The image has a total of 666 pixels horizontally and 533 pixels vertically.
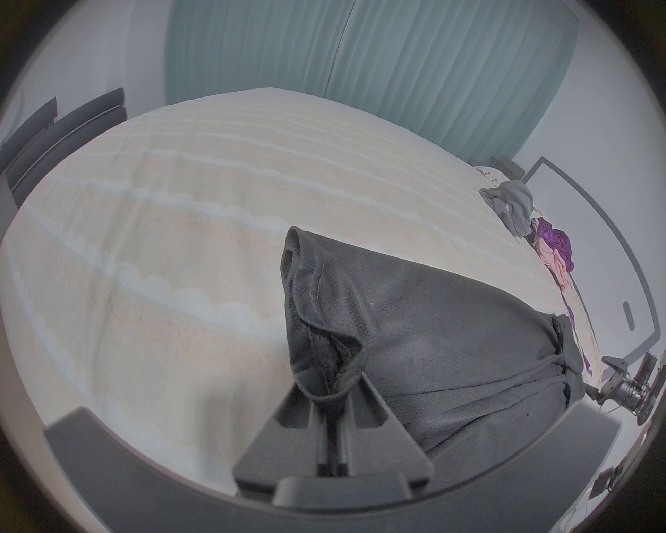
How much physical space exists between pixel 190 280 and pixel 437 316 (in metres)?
0.18

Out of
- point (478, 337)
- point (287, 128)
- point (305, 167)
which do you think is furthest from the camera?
point (287, 128)

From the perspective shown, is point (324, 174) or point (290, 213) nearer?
point (290, 213)

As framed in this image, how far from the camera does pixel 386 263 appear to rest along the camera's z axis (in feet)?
0.46

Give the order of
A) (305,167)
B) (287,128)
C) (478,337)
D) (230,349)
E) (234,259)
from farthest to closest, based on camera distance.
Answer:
(287,128), (305,167), (478,337), (234,259), (230,349)

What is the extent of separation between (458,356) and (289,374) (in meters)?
0.13

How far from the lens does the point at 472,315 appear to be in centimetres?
14.2

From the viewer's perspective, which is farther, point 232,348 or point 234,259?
point 234,259

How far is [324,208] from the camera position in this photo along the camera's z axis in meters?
0.16

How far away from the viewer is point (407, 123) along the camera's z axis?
1.08 meters

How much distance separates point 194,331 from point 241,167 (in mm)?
170

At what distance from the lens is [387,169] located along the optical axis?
27.4 centimetres

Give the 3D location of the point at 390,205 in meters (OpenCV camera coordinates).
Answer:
(0.069, -0.073, 0.201)

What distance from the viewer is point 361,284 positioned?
0.419ft

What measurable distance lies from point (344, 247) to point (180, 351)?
12.4cm

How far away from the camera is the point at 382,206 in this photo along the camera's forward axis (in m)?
0.19

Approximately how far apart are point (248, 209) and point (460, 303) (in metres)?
0.21

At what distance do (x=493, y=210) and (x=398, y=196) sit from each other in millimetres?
438

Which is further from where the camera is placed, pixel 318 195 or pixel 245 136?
pixel 245 136

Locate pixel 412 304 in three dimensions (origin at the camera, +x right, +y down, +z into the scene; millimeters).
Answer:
(62, 29, 131)

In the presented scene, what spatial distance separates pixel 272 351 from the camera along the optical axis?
85 millimetres

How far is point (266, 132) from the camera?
9.54 inches

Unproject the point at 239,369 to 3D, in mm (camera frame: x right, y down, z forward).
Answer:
(-45, 50, 75)
